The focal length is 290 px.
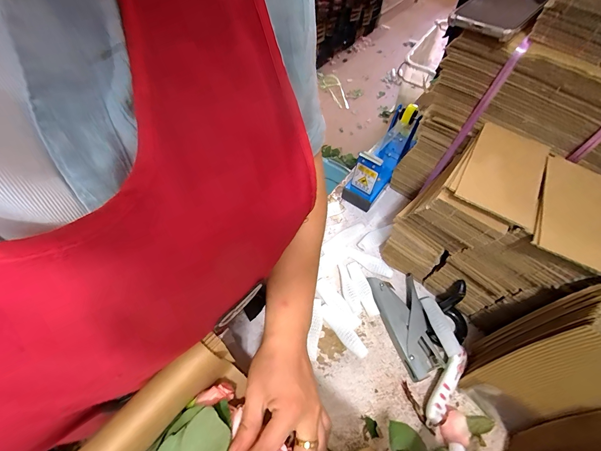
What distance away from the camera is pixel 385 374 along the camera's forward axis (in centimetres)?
40.4

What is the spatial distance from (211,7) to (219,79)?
0.099ft

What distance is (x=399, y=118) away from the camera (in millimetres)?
531

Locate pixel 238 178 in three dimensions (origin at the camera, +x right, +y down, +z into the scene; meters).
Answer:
(-0.033, -0.025, 0.154)

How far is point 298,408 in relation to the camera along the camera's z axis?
9.69 inches

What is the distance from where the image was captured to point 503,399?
0.39 m

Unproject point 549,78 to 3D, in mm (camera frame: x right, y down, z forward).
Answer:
(268, -158, 309)

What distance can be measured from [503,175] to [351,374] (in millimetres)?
317

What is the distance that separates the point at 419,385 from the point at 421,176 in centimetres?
33.6

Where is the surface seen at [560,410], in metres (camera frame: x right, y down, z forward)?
(0.291, 0.207, 0.317)

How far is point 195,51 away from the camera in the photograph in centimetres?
13.4

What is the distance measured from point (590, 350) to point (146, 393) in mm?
381

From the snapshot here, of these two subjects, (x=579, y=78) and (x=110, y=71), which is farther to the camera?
(x=579, y=78)

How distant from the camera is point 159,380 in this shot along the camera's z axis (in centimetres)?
21.6

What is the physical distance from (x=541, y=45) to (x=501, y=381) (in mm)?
382

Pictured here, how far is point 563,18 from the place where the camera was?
0.28 m

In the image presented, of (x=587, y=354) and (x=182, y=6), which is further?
(x=587, y=354)

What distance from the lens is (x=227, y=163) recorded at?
147mm

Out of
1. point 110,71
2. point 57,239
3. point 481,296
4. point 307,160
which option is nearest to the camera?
point 57,239

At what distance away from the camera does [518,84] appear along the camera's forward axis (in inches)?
13.20

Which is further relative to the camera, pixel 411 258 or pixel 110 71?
pixel 411 258

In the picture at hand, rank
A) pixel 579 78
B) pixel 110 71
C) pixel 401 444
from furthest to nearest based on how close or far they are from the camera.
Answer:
1. pixel 401 444
2. pixel 579 78
3. pixel 110 71
